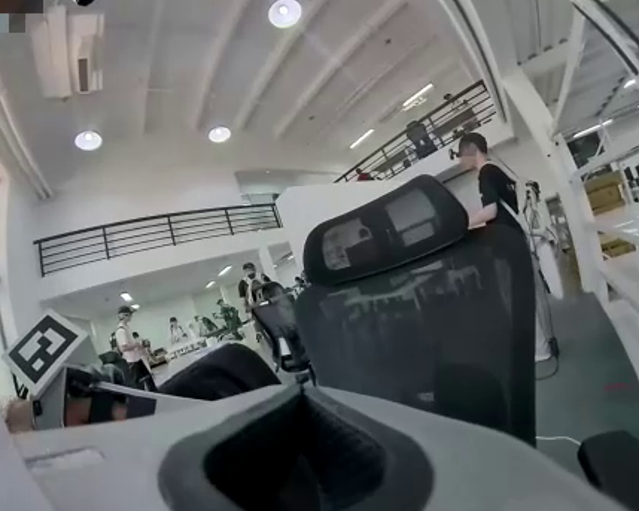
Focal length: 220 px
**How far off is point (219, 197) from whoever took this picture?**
5.2 m.

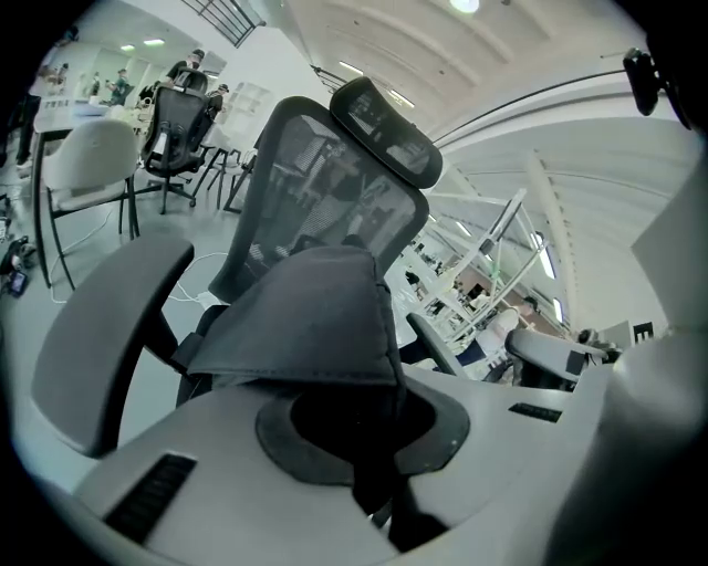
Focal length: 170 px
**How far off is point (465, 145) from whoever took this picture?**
1.7 m.

